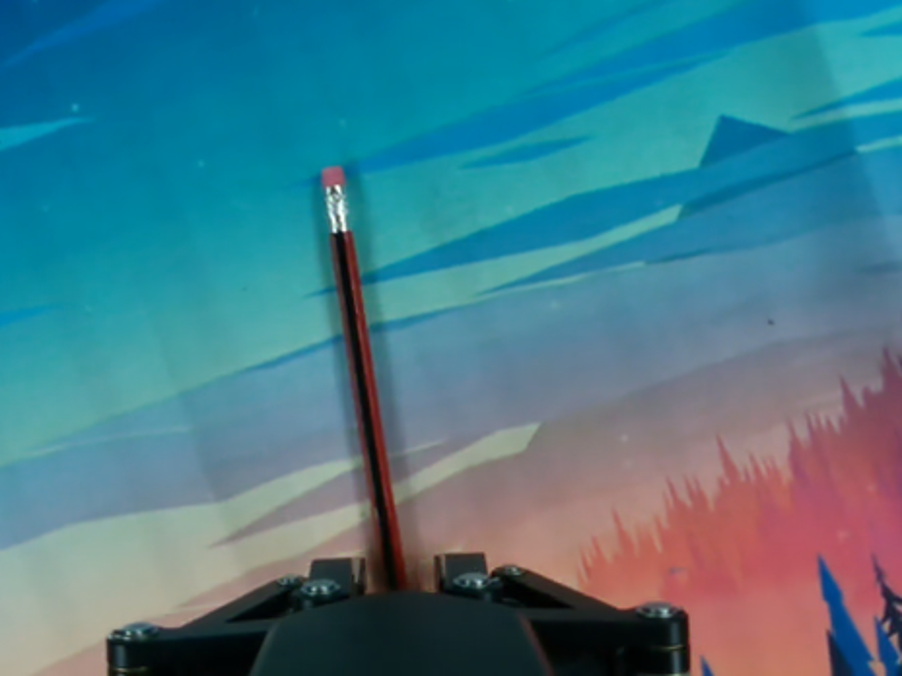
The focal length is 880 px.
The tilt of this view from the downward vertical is 3°.
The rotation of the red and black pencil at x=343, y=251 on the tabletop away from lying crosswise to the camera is 81°.
